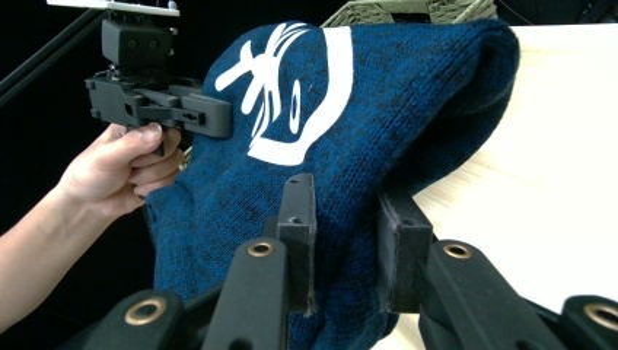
est. distance the spot at (x=421, y=91) to the cloth at (x=379, y=123): 1.3 centimetres
the spot at (x=372, y=137) observed depth: 8.7 centimetres
depth order the cloth at (x=379, y=123) vs the spot at (x=254, y=164) - farther: the spot at (x=254, y=164)
the spot at (x=456, y=218) depth: 31.3 centimetres
the spot at (x=563, y=31) z distance from camera: 38.8 centimetres
Euclidean distance the spot at (x=290, y=78) to the spot at (x=563, y=31): 41.5 centimetres
the spot at (x=421, y=91) distance from viewpoint: 8.0 centimetres
far object the spot at (x=290, y=78) vs the spot at (x=117, y=161): the spot at (x=117, y=161)
